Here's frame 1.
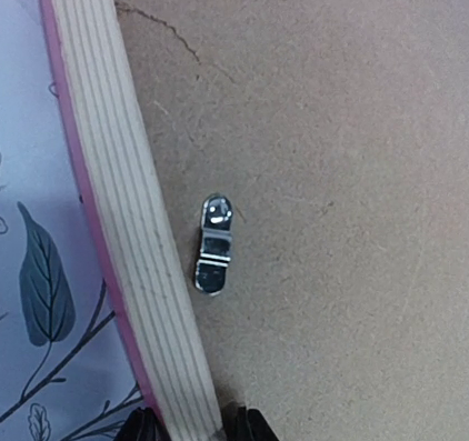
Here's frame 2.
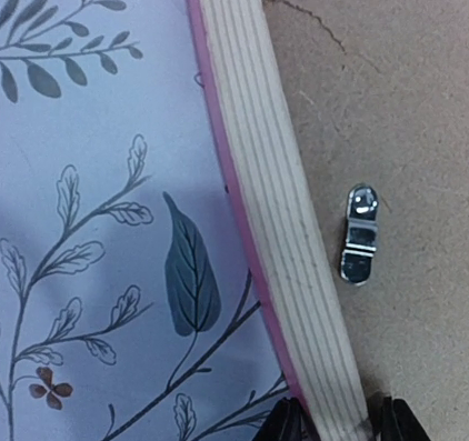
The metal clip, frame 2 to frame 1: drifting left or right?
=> left
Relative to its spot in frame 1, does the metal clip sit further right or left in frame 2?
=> right
